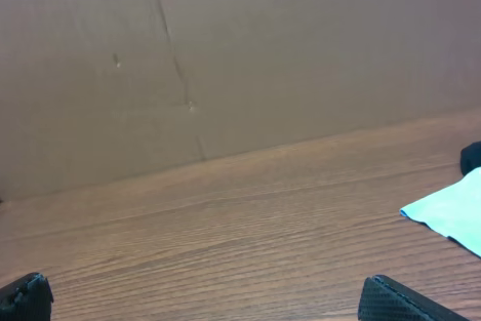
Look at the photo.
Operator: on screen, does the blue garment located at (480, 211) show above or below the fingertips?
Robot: Above.
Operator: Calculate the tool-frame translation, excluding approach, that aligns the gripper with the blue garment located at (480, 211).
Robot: Right by 27.8 cm and down by 10.6 cm.
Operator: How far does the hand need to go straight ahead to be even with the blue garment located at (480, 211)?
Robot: 21.7 cm.
